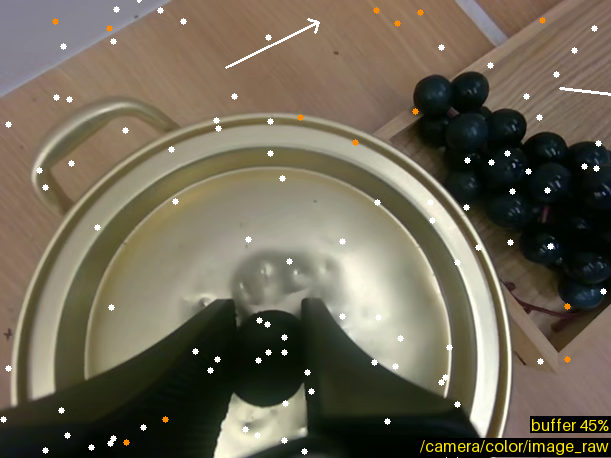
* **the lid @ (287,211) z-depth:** 14.4 centimeters.
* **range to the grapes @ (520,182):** 18.4 centimeters.
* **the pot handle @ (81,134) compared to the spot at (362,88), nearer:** The pot handle @ (81,134).
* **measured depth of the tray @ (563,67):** 24.1 centimeters.
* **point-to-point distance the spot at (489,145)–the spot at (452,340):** 10.6 centimeters.
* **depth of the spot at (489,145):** 19.2 centimeters.
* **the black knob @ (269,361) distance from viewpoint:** 11.6 centimeters.
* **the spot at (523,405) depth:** 21.2 centimeters.
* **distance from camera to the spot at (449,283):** 14.3 centimeters.
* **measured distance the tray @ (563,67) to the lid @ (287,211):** 22.3 centimeters.
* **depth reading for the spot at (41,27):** 22.0 centimeters.
